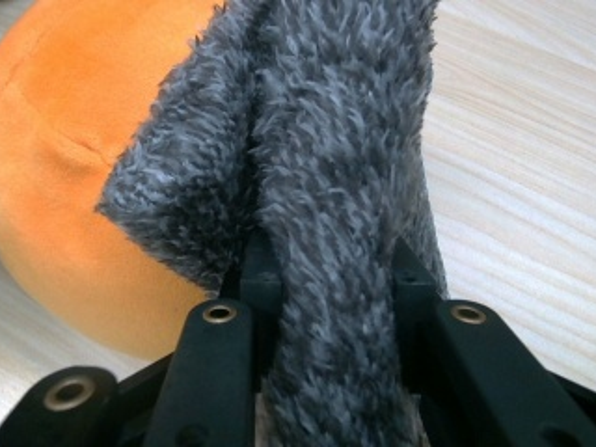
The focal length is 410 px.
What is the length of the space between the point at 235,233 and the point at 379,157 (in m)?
0.035

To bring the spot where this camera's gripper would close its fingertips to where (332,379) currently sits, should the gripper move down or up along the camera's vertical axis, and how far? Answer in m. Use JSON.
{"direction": "down", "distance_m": 0.021}

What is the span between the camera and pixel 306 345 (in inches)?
2.83

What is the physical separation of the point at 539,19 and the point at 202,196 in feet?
0.923

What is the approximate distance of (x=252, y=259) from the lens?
0.081 meters

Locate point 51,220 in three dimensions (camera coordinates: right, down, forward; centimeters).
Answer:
(-5.7, -0.1, 9.1)

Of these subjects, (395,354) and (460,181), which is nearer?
(395,354)

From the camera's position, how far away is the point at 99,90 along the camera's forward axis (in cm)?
9.0

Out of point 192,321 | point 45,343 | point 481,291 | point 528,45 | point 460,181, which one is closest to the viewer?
point 192,321

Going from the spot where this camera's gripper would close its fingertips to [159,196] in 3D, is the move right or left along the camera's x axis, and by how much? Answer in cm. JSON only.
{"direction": "left", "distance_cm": 3.1}

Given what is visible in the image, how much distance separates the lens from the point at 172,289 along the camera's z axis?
9.4 centimetres

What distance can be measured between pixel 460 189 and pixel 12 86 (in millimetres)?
190

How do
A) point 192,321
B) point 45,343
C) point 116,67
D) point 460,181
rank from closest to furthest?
1. point 192,321
2. point 116,67
3. point 45,343
4. point 460,181

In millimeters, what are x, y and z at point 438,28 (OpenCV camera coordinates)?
(87, -121, 253)

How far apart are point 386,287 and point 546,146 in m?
0.196

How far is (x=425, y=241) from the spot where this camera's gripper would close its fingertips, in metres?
0.031

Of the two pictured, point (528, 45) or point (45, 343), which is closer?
point (45, 343)

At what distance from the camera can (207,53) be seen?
0.080 m

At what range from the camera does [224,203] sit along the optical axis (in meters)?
0.084

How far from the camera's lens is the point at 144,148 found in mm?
78

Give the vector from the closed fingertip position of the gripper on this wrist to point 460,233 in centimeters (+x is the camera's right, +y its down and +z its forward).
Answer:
(7.4, -0.1, 8.6)

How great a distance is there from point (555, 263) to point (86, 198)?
201mm

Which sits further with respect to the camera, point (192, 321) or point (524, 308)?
point (524, 308)

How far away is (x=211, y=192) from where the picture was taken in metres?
0.080

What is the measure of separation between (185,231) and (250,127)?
0.025 meters

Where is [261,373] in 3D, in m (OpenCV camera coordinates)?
(-0.007, 0.028, 0.075)

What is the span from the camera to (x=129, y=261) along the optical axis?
9.2 cm
